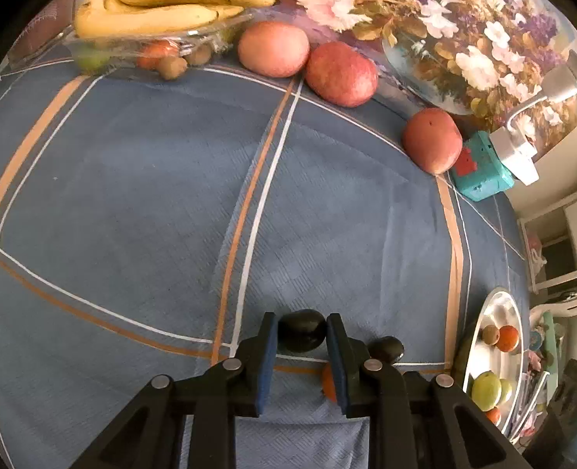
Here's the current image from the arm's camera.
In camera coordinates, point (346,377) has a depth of 0.07 meters.
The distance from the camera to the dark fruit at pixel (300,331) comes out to 0.11 meters.
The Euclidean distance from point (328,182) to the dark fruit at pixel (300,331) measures 0.11 meters.
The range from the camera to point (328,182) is 0.17 meters.
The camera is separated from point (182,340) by 0.11 meters.
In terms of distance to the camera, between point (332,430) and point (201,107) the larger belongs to point (201,107).
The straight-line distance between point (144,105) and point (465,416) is 0.25 meters.
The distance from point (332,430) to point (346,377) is 0.09 meters.
